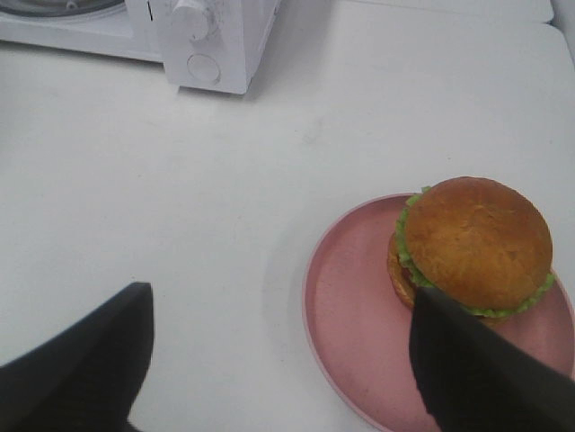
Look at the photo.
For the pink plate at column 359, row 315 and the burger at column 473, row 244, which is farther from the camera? the pink plate
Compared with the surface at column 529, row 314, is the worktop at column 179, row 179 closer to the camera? no
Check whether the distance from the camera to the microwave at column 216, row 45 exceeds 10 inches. yes
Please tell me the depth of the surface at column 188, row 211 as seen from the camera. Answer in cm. around 43.5 centimeters
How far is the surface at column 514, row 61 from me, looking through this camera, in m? around 0.576 meters
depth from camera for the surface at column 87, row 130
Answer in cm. around 49.6 centimeters
